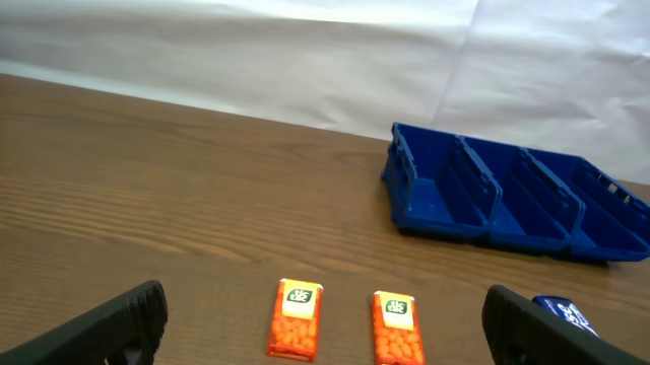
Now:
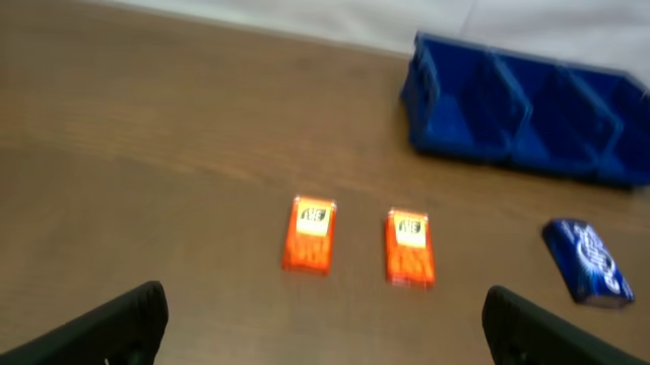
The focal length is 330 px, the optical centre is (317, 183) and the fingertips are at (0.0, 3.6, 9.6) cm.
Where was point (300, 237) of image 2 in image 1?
[286, 320]
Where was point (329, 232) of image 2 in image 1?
[315, 314]
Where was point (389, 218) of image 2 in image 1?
[375, 299]
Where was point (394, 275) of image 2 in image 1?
[383, 359]
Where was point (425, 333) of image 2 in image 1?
out of view
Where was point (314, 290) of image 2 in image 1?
out of view
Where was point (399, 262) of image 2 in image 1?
[388, 345]
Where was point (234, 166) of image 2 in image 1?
[221, 247]
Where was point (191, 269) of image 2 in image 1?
[172, 356]
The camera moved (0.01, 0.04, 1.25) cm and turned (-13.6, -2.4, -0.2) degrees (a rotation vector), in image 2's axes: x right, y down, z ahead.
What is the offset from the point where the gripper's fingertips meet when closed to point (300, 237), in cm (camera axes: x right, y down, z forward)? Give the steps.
Match in image 1: (286, 320)
Lens distortion: small
Corrected for the turn = (286, 320) rotated by (13.6, 2.4, 0.2) degrees = (301, 235)
Parallax in y = 235 - 237 = -2 px, too small to triangulate
Depth by eye ≈ 26.9 cm
Right of the camera = (x - centre x) · depth / focal length = (300 - 317) · 26.9 / 330 = -1.4 cm
Down from the camera = (y - centre y) · depth / focal length = (237 - 183) · 26.9 / 330 = 4.4 cm
Offset = (right, down, depth) - fingertips = (-1.4, 4.4, 26.9) - (0.0, 3.6, 9.6) = (-1.4, 0.8, 17.3) cm
If I closed now, would that point be between the fingertips? no
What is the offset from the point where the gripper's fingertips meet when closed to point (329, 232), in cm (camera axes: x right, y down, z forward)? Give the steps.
Match in image 1: (315, 314)
Lens distortion: small
Corrected for the turn = (315, 314) rotated by (13.6, 2.4, 0.2) degrees = (328, 230)
Parallax in y = 230 - 232 = -2 px, too small to triangulate
Depth by eye ≈ 27.7 cm
Right of the camera = (x - centre x) · depth / focal length = (329 - 317) · 27.7 / 330 = 1.0 cm
Down from the camera = (y - centre y) · depth / focal length = (232 - 183) · 27.7 / 330 = 4.1 cm
Offset = (right, down, depth) - fingertips = (1.0, 4.1, 27.7) - (0.0, 3.6, 9.6) = (1.0, 0.5, 18.1) cm
If I closed now, would that point be between the fingertips? no
